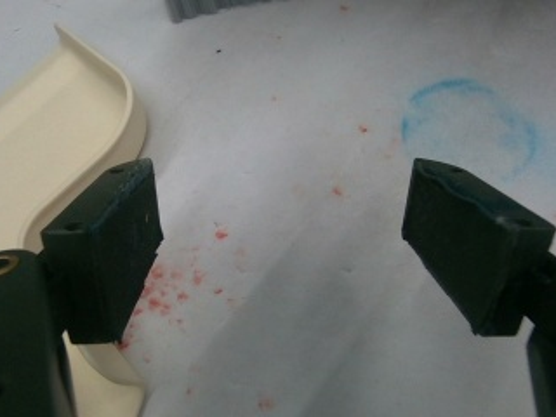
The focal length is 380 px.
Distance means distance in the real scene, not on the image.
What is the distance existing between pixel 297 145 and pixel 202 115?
47mm

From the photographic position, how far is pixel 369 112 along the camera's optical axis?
0.152 metres

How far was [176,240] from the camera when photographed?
140 millimetres

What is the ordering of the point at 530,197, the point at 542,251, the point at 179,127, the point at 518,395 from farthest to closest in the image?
1. the point at 179,127
2. the point at 530,197
3. the point at 518,395
4. the point at 542,251

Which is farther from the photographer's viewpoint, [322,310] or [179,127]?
[179,127]

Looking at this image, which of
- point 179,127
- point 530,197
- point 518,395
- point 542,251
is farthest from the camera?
point 179,127

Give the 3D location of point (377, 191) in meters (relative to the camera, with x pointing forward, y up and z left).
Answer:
(0.136, 0.006, -0.036)

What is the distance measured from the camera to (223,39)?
0.184 metres

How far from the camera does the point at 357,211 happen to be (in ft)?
0.442

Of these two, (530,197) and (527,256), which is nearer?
(527,256)

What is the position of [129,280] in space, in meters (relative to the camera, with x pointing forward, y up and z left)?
(0.085, -0.017, 0.034)

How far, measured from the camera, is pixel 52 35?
0.210 metres

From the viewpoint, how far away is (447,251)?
8.8 cm

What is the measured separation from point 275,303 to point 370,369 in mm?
35

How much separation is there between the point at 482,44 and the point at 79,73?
0.188 m

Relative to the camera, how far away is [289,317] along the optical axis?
12.2 cm

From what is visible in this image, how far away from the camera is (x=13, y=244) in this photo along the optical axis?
15.0cm

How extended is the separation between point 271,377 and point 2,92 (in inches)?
7.99

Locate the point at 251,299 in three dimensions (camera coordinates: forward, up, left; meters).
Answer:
(0.127, -0.031, 0.009)

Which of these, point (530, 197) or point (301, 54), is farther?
point (301, 54)

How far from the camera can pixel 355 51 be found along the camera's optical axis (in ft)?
0.547

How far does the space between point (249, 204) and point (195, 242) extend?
0.97 inches

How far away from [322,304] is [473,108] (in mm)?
94
